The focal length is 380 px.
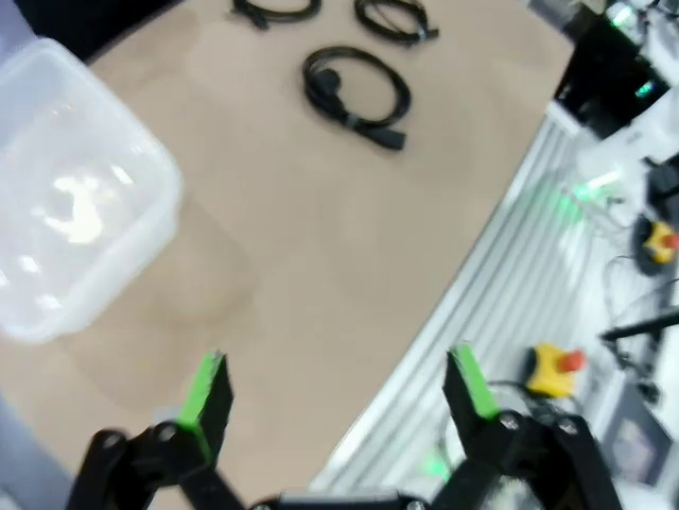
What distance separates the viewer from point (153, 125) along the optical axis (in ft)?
1.40

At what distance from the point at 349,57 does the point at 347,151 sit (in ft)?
0.57

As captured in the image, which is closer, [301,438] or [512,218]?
[301,438]

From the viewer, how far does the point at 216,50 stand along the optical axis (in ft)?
1.58

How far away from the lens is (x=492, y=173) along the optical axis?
51.6cm

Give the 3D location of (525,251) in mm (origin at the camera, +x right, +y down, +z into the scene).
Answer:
(352, -18, 667)

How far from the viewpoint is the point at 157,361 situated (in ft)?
1.17

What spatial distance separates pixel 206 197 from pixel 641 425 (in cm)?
88.4

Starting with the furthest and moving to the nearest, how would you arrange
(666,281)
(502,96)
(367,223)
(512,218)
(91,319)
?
(666,281)
(512,218)
(502,96)
(367,223)
(91,319)

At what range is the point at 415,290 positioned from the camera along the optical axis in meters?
0.44

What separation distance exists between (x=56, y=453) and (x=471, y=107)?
725 mm

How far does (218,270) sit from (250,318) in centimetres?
6.2

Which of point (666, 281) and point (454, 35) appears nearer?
point (454, 35)

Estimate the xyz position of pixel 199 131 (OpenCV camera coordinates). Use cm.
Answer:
(-17.2, -16.1, 43.8)

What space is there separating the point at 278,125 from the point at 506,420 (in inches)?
17.46

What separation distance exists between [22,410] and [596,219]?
106.8 cm

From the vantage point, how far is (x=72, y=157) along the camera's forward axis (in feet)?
1.27

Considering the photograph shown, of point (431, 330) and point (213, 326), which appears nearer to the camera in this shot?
point (213, 326)

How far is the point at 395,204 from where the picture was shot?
0.46 metres

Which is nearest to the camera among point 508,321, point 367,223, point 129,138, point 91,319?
point 129,138

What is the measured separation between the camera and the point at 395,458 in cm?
52.1

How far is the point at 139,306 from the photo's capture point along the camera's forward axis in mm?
367

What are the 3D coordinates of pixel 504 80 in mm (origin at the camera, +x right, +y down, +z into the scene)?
(294, -321, 588)
